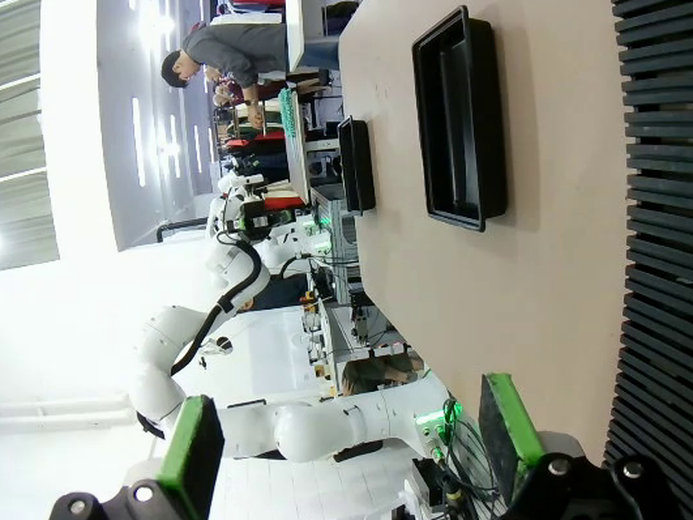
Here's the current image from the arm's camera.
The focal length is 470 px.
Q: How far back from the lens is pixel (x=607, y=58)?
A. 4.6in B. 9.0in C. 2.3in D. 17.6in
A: B
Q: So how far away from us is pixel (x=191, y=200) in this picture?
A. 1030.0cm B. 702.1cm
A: B
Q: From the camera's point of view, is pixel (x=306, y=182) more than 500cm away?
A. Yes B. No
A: B
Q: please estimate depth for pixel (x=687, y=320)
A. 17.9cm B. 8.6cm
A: A
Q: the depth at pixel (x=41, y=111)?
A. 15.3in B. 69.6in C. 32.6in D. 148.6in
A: D
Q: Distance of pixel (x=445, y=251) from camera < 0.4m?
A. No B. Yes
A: A
